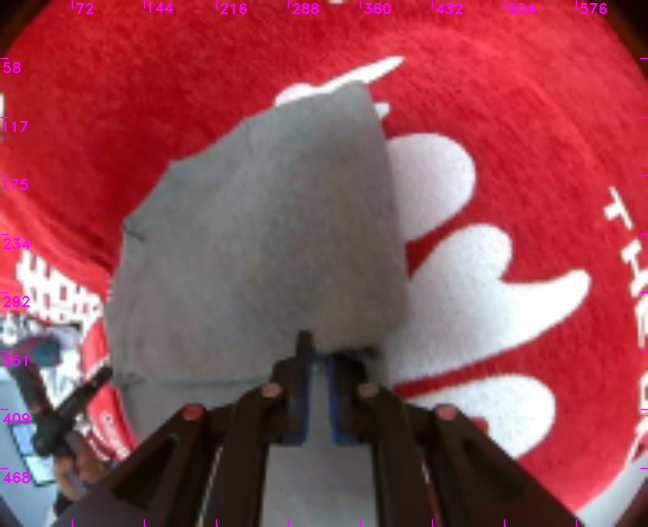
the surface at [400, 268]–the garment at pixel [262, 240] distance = 82 mm
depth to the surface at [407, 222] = 121 mm
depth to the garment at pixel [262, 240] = 151 mm
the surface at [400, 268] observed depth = 114 mm
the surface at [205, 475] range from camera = 51 mm
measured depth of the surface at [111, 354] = 243 mm
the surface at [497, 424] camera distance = 85 mm
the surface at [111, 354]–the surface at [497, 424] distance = 411 mm
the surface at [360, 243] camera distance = 122 mm
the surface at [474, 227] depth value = 106 mm
